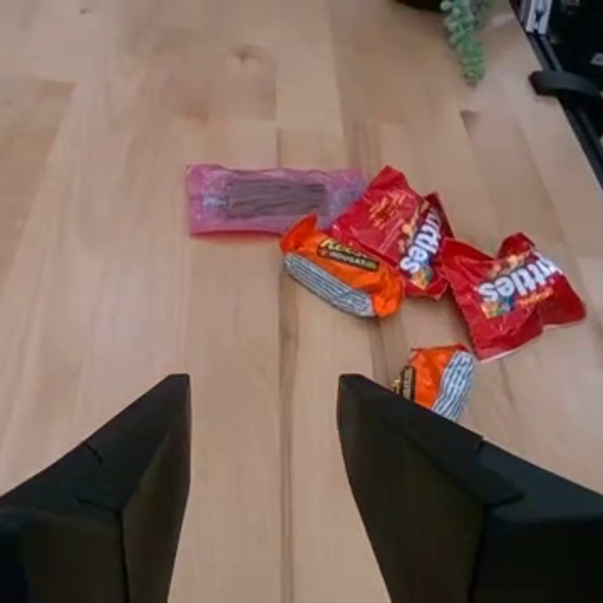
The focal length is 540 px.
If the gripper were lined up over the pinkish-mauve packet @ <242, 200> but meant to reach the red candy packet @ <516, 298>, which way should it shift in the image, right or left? Right.
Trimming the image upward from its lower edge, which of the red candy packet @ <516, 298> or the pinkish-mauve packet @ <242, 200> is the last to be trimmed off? The pinkish-mauve packet.
